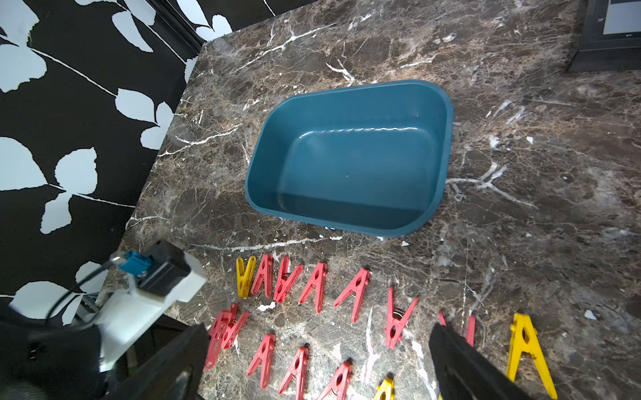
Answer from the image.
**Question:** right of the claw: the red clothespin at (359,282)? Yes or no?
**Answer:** Yes.

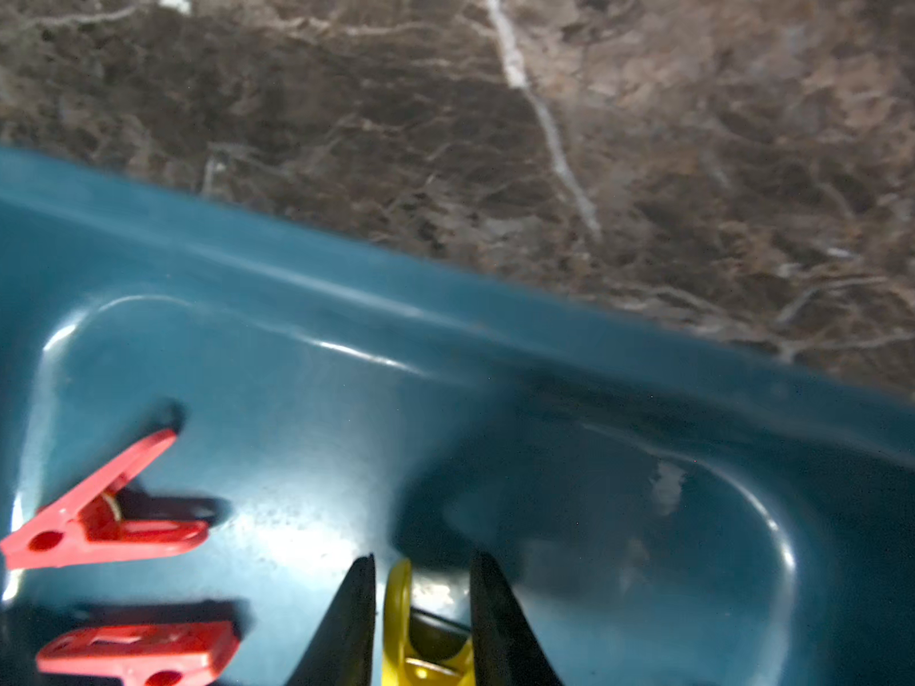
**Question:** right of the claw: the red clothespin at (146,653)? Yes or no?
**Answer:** No.

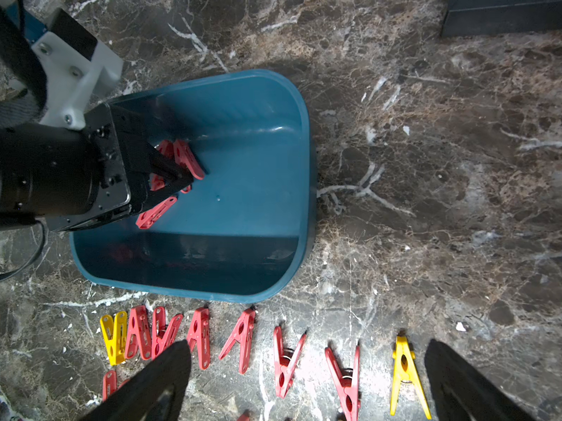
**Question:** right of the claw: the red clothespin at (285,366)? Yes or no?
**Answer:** No.

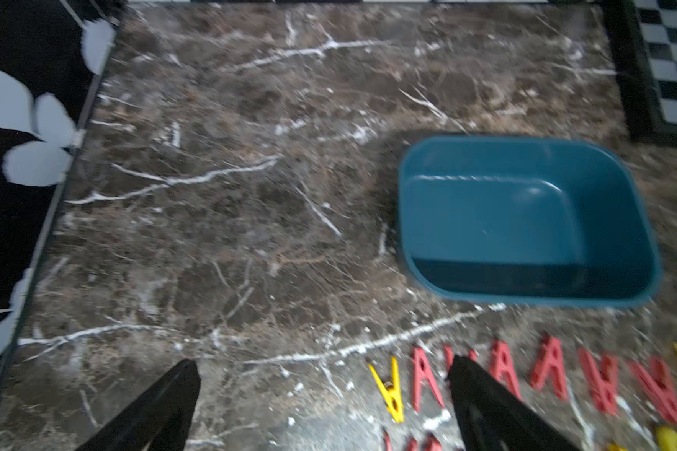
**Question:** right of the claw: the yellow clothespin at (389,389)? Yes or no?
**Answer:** Yes.

